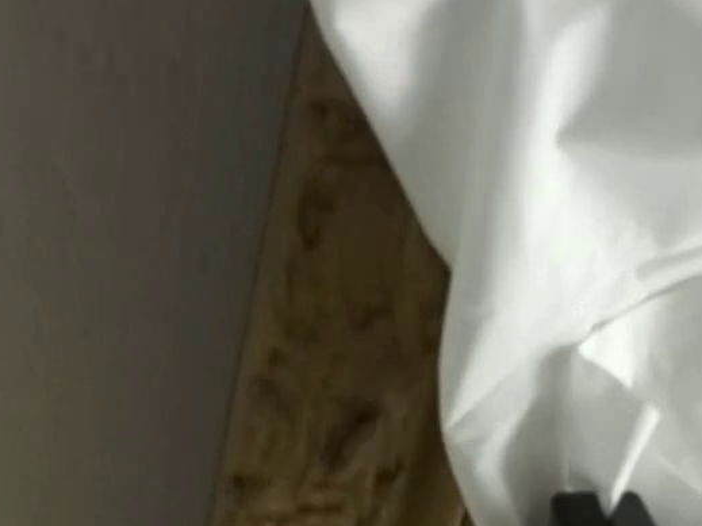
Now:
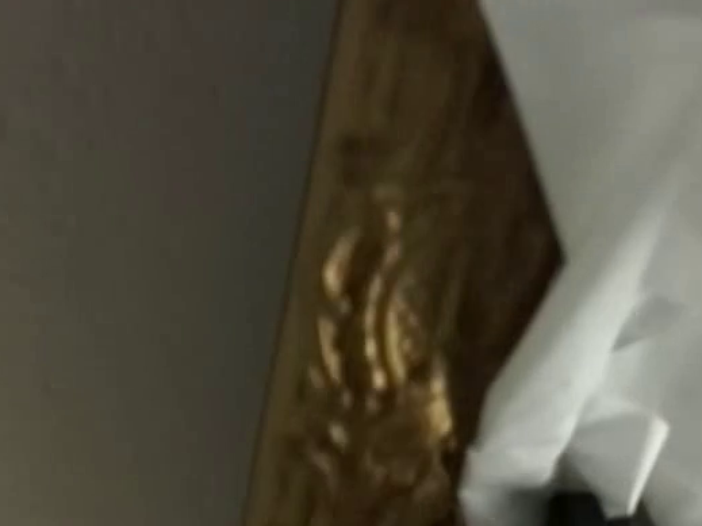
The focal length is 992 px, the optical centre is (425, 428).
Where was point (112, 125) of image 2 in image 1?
[68, 405]
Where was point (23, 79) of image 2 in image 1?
[0, 377]
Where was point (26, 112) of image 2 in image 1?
[2, 399]
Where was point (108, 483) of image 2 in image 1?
out of view
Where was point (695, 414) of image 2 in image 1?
out of view
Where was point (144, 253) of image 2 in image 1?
[92, 492]
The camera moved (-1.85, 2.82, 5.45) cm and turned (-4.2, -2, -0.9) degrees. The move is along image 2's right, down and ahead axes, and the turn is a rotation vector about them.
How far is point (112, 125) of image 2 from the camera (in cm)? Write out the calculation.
Match in image 1: (68, 405)
Lens distortion: small
With the camera's turn undone = (68, 405) rotated by (4.2, 2, 0.9) degrees = (106, 327)
Disparity in y = 327 - 125 = 202 px
Pixels from centre = 327 - 428 = -101 px
Depth = (focal length × move down - pixels from centre × move ahead) / disparity = (992 × 2.82 - (-101) × 5.45) / 202 = (2797.44 - (-550.45)) / 202 = 3347.89 / 202 = 16.6 cm
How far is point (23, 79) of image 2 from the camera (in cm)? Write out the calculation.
Match in image 1: (0, 377)
Lens distortion: small
With the camera's turn undone = (0, 377) rotated by (4.2, 2, 0.9) degrees = (39, 299)
Disparity in y = 299 - 79 = 220 px
Pixels from centre = 299 - 428 = -129 px
Depth = (focal length × move down - pixels from centre × move ahead) / disparity = (992 × 2.82 - (-129) × 5.45) / 220 = (2797.44 - (-703.05)) / 220 = 3500.49 / 220 = 15.9 cm
